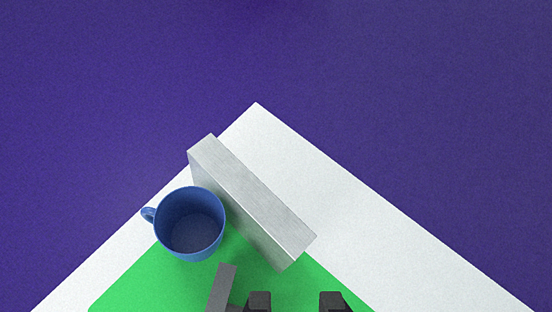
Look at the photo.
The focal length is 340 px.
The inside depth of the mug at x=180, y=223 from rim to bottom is 9.9 cm.
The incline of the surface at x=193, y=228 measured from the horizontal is 0 degrees.
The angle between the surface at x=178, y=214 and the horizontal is 84 degrees.
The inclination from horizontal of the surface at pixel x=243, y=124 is 0 degrees.
